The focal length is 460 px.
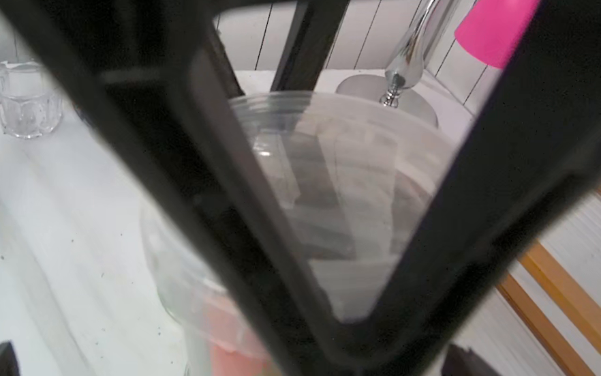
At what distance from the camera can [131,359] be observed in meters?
0.35

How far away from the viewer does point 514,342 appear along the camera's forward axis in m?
0.48

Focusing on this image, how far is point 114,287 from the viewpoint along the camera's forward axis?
0.39 metres

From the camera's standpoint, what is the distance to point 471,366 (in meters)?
0.10
